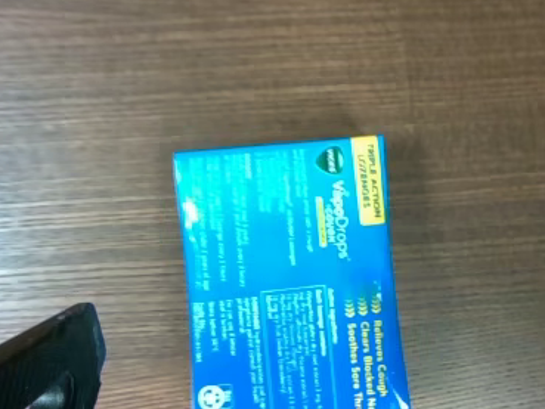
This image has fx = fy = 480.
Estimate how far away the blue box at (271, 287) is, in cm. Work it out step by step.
Actual span: about 7.7 cm
Edge pixels: (189, 294), (391, 277)
Span in the image = sqrt((391 - 189)^2 + (294 - 277)^2) = 203 px
Distance from the camera = focal length * actual span / span in the image = 480 * 7.7 / 203 = 18.2 cm
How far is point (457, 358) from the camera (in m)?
0.22
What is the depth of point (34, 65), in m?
0.21
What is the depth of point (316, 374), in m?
0.18
